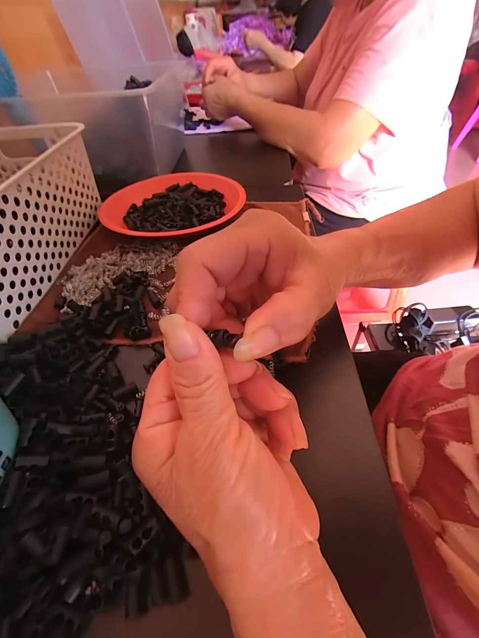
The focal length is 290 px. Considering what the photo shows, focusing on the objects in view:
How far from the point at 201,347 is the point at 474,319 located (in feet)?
3.013

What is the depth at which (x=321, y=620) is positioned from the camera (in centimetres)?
10.3

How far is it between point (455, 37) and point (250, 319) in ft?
2.779

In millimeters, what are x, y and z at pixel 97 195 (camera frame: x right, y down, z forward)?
(-207, -181, 424)

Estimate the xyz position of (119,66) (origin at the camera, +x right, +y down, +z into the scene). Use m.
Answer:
(-0.275, -0.578, 0.663)

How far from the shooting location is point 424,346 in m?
0.723

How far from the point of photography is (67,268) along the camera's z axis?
0.352m

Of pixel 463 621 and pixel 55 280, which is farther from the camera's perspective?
pixel 55 280

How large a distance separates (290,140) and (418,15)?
11.15 inches

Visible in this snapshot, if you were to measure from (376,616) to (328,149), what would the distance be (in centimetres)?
67.7

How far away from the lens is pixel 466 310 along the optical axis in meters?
0.767

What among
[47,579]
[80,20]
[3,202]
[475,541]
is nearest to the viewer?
[47,579]

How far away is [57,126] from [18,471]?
0.440 meters

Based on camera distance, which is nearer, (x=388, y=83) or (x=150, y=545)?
(x=150, y=545)

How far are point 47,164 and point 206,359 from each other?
328 mm

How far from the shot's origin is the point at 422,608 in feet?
0.901

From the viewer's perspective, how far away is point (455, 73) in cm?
64.8

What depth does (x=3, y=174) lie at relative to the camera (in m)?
0.448

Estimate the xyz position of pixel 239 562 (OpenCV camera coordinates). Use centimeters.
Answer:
(0.0, 8.7, 10.3)

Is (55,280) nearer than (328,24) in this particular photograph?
Yes

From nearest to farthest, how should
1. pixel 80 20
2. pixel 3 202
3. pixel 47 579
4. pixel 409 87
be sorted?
pixel 47 579 → pixel 3 202 → pixel 80 20 → pixel 409 87

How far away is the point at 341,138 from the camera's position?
0.555 metres

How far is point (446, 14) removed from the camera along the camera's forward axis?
21.37 inches
